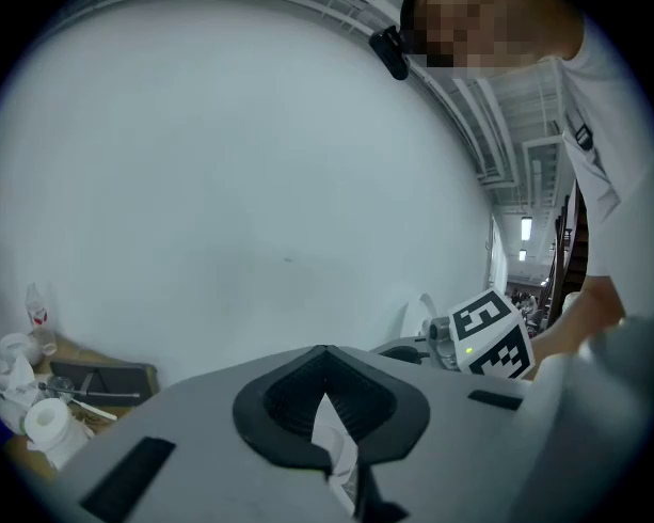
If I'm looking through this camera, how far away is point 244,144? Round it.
About 0.39 m.
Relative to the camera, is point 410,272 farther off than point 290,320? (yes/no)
yes
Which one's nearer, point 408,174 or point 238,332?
Going with point 238,332.
